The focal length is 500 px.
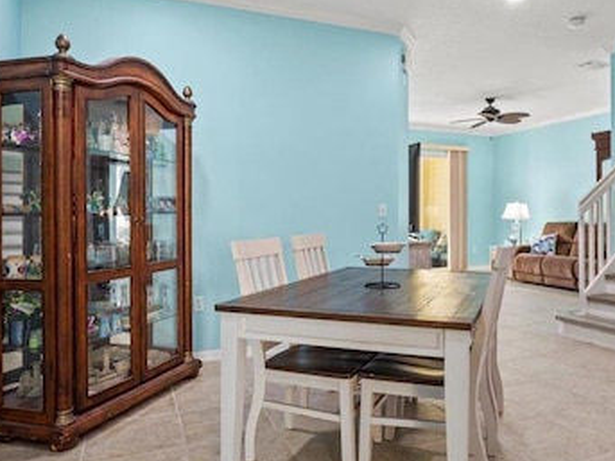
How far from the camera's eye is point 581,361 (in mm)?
3457

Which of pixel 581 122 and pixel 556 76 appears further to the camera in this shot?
pixel 581 122

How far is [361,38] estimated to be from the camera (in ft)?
13.6

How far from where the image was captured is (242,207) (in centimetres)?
383

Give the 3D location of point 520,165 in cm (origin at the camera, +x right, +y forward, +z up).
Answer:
(400, 896, 120)

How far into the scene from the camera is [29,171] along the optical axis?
2.52m

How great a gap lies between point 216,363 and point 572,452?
2.41 m

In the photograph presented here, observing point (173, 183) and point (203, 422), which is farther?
point (173, 183)

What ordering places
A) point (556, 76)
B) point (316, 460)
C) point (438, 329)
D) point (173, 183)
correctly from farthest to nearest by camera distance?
point (556, 76), point (173, 183), point (316, 460), point (438, 329)

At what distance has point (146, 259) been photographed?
2925 millimetres

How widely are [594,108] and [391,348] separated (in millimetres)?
7251

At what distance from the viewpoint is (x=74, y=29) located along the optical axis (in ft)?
11.3

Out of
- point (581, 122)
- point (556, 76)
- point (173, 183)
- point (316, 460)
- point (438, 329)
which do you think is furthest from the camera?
point (581, 122)

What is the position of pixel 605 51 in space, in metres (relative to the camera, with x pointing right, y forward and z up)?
(2.92, 4.62, 1.76)

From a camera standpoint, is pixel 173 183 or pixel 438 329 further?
pixel 173 183

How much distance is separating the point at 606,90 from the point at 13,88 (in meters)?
6.54

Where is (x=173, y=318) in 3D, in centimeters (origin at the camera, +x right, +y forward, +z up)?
(-82, 323, -55)

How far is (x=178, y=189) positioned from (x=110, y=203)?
51 centimetres

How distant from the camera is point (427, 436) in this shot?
2357 millimetres

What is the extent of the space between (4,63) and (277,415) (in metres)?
2.16

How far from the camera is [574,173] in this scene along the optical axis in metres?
7.89

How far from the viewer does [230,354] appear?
1930 millimetres

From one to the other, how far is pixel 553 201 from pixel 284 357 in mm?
7601
